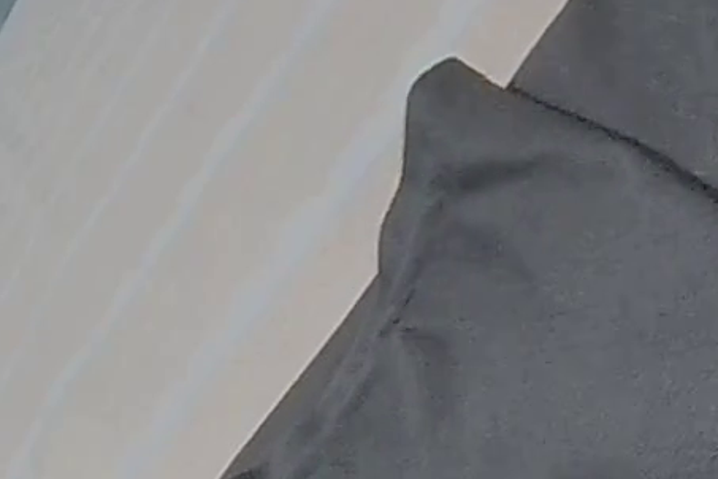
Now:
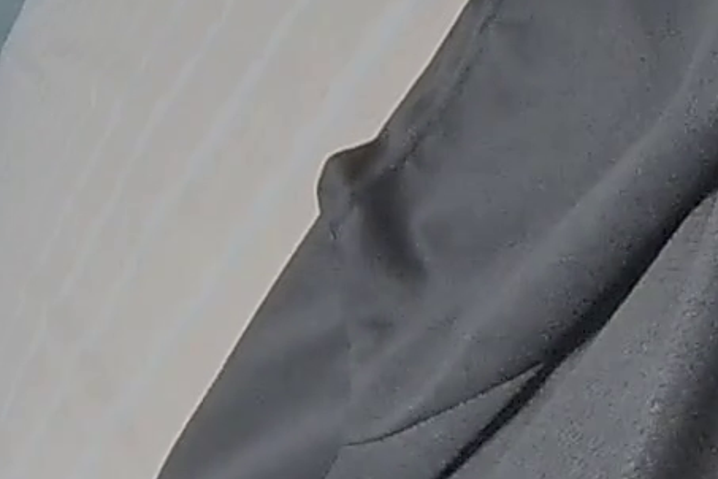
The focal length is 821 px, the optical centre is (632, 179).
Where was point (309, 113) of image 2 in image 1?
[213, 320]
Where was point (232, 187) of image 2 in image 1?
[128, 391]
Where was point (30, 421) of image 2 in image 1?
out of view
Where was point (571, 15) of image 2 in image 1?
[530, 330]
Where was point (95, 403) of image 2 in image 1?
out of view
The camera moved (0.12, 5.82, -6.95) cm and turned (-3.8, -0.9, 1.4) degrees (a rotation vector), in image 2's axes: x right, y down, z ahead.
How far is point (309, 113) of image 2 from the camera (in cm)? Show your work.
Match in image 1: (213, 320)
Lens distortion: too large to triangulate
Estimated depth ≈ 30.4 cm
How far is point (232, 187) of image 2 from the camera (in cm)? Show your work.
Match in image 1: (128, 391)
Lens distortion: too large to triangulate
Estimated depth ≈ 33.5 cm
